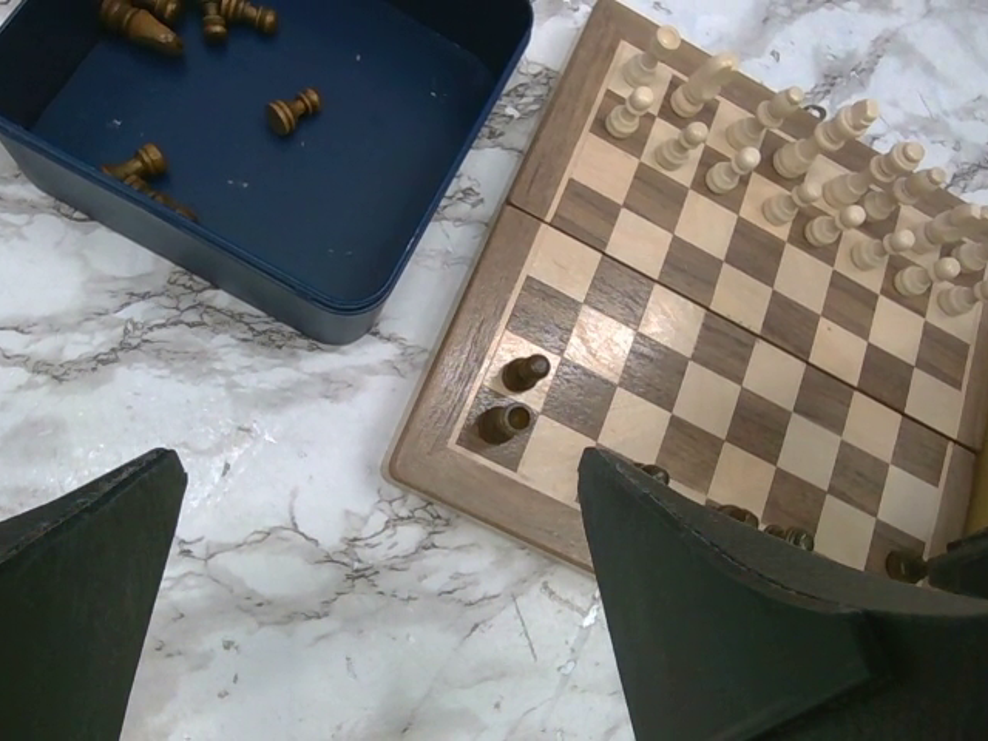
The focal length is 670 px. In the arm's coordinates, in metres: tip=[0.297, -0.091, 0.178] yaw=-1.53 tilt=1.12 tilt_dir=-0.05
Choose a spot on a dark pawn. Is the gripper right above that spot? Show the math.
Dark pawn: pixel (502, 420)
Spot straight below the gripper: (323, 505)
Offset right in the picture ~ 0.068 m
Offset up in the picture ~ 0.032 m
Picture right, in the arm's axes = (cos(yaw), sin(yaw)) = (cos(-1.53), sin(-1.53)) = (0.041, -0.999)
Picture up, in the arm's axes = (-sin(yaw), cos(yaw)) = (0.999, 0.041)
Move = offset right * picture right + offset up * picture up = 0.068 * (0.041, -0.999) + 0.032 * (0.999, 0.041) = (0.035, -0.067) m
Target = tip + move = (0.297, -0.091) + (0.035, -0.067) = (0.332, -0.158) m
Length of the move = sqrt(0.035**2 + (-0.067)**2) = 0.076 m
Lined up (within 0.02 m)? 0.076 >= 0.02, so no
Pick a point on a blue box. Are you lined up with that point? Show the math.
Blue box: pixel (315, 201)
Spot straight below the gripper: (323, 505)
Offset right in the picture ~ -0.009 m
Offset up in the picture ~ 0.147 m
Picture right, in the arm's axes = (cos(yaw), sin(yaw)) = (cos(-1.53), sin(-1.53)) = (0.041, -0.999)
Picture up, in the arm's axes = (-sin(yaw), cos(yaw)) = (0.999, 0.041)
Move = offset right * picture right + offset up * picture up = -0.009 * (0.041, -0.999) + 0.147 * (0.999, 0.041) = (0.146, 0.015) m
Target = tip + move = (0.297, -0.091) + (0.146, 0.015) = (0.443, -0.076) m
Length of the move = sqrt(0.146**2 + 0.015**2) = 0.147 m
Lined up (within 0.02 m)? 0.147 >= 0.02, so no
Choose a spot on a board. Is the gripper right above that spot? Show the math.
Board: pixel (778, 378)
Spot straight below the gripper: (323, 505)
Offset right in the picture ~ 0.226 m
Offset up in the picture ~ 0.064 m
Picture right, in the arm's axes = (cos(yaw), sin(yaw)) = (cos(-1.53), sin(-1.53)) = (0.041, -0.999)
Picture up, in the arm's axes = (-sin(yaw), cos(yaw)) = (0.999, 0.041)
Move = offset right * picture right + offset up * picture up = 0.226 * (0.041, -0.999) + 0.064 * (0.999, 0.041) = (0.073, -0.223) m
Target = tip + move = (0.297, -0.091) + (0.073, -0.223) = (0.370, -0.314) m
Length of the move = sqrt(0.073**2 + (-0.223)**2) = 0.235 m
Lined up (within 0.02 m)? 0.235 >= 0.02, so no
